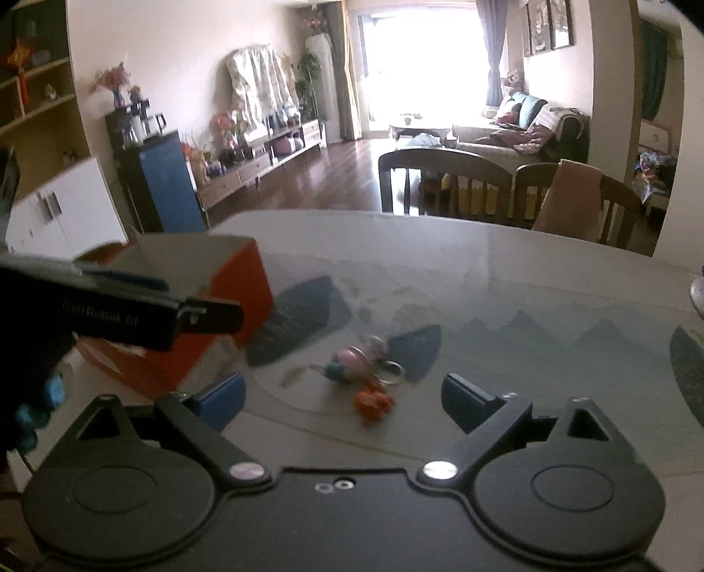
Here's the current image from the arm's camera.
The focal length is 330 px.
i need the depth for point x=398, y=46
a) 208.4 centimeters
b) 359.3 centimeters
b
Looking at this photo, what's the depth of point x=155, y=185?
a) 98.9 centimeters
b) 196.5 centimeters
b
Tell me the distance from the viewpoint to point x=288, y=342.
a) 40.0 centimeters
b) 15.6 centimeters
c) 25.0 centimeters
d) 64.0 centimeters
a
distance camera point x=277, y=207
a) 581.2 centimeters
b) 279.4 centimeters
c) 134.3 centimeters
b
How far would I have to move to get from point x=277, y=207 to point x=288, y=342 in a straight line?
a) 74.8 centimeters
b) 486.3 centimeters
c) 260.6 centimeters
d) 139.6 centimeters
c
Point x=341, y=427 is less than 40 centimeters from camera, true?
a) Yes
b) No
a
